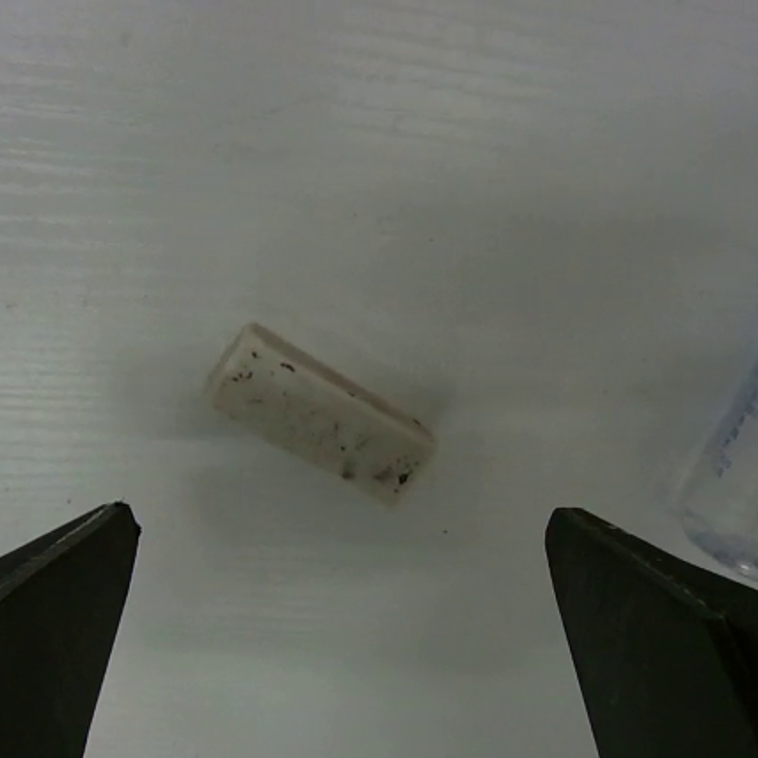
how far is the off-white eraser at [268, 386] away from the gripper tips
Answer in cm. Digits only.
3.3

